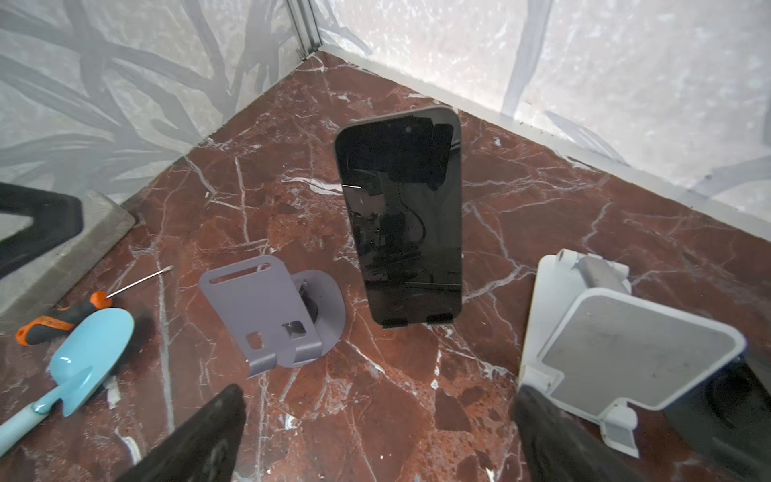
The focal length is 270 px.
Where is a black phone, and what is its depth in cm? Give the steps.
Location: (402, 221)
Endpoints: (392, 115), (431, 323)
Size in the image = sqrt((431 - 392)^2 + (323 - 115)^2) = 212 px
Real size ≈ 14.7 cm
Distance = focal length * real size / size in the image = 270 * 14.7 / 212 = 18.7 cm
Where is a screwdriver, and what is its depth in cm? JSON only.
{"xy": [62, 312], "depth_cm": 28.3}
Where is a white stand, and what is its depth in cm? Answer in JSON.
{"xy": [617, 354], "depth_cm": 14.9}
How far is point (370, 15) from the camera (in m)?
0.40
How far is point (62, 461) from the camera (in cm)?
23.6
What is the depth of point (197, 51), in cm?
41.9
